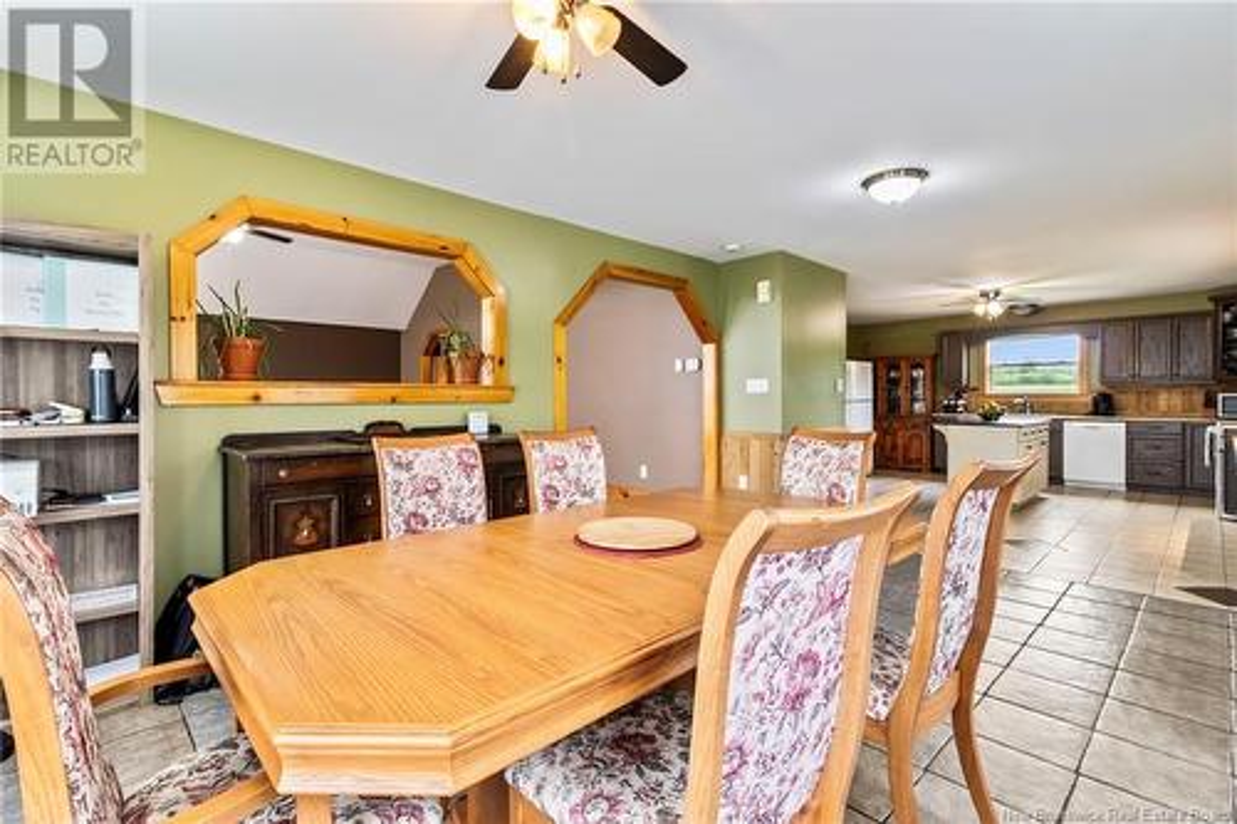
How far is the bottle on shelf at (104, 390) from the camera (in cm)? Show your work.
Endpoints: (103, 348), (102, 423)
Actual size ≈ 28.4 cm
Apparent size = √((103 - 102)² + (423 - 348)²) = 75 px
Focal length ≈ 570 px
Depth = focal length · actual size / apparent size = 570 · 28.4 / 75 = 215.8 cm
